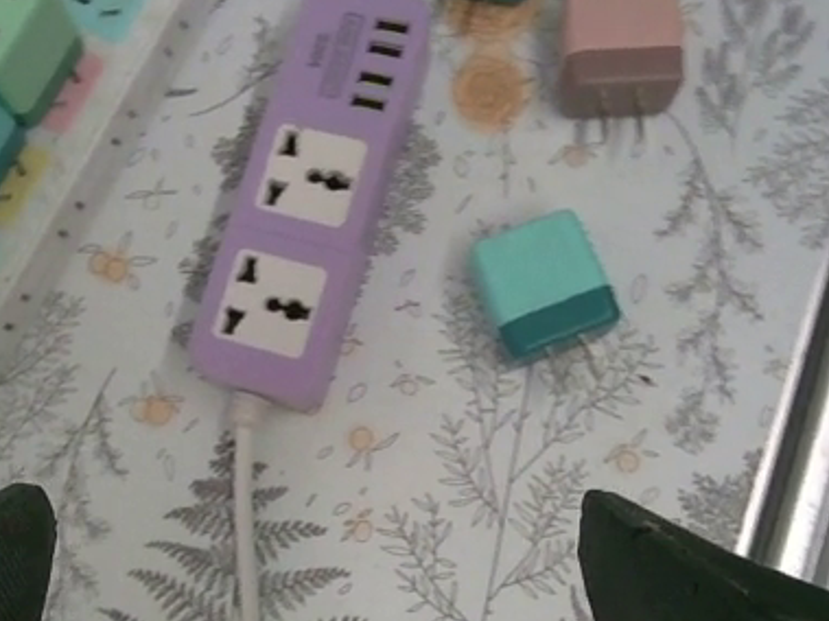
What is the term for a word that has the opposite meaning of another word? An antonym
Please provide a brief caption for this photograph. Colourful plugs and electrical sockets on a botanical-patterned surface
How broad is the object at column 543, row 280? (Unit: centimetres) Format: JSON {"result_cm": 4}
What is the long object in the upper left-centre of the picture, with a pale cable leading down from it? It is a purple power strip with white socket panels and USB ports.
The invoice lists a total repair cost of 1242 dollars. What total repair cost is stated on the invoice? 1242 dollars
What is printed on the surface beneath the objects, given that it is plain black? It is not plain black; it is pale with printed plants.
